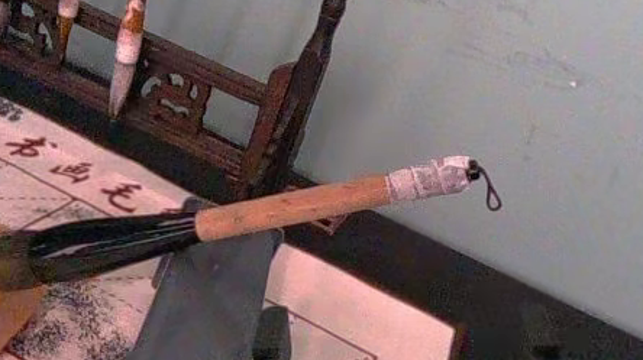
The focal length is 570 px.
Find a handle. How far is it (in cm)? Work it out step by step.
Position in the image: (443, 175)
Endpoints: (196, 225), (468, 171)
Apparent size = √((468 - 196)² + (225 - 171)²) = 277 px
Actual size ≈ 11.6 cm
Distance from the camera = focal length × actual size / apparent size = 570 × 11.6 / 277 = 23.9 cm
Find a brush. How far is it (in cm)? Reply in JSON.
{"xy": [22, 259], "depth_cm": 22.8}
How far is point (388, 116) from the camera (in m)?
0.429
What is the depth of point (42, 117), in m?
0.395
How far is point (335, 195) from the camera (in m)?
0.226
